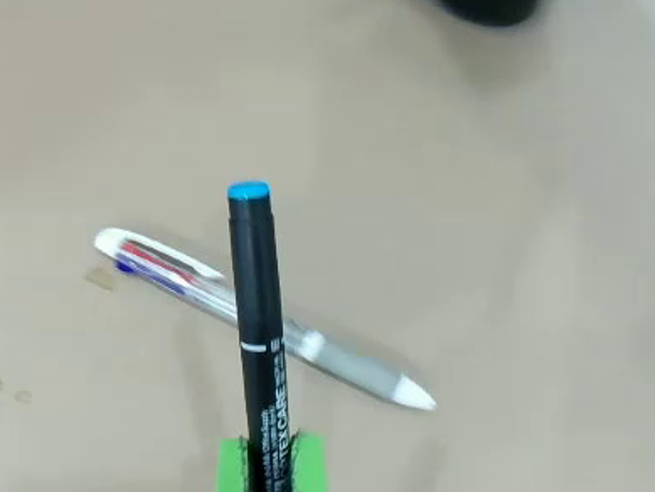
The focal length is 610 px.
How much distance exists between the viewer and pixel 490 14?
278 mm

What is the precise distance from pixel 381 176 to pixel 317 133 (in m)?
0.03

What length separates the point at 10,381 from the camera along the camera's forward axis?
20.3 cm

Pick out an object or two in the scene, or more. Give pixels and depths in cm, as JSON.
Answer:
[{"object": "dark pen", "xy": [255, 320], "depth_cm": 12.0}, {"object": "silver-white pen", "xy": [349, 363], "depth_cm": 22.2}]

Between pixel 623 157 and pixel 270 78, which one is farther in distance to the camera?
pixel 623 157

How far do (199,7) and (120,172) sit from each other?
87 mm

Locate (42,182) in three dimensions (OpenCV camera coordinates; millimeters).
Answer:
(-113, -27, 225)

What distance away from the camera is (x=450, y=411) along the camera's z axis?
0.761 ft

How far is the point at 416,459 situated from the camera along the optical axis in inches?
8.84

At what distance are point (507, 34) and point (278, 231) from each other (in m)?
0.16

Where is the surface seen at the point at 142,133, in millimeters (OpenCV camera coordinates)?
(-74, -47, 238)

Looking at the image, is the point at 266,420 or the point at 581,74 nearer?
the point at 266,420

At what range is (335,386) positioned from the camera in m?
0.23

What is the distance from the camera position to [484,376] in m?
0.24

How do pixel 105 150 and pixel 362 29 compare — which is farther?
pixel 362 29

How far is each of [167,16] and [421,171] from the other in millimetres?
131

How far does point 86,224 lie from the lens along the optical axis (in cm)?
22.4

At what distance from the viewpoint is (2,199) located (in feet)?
0.72
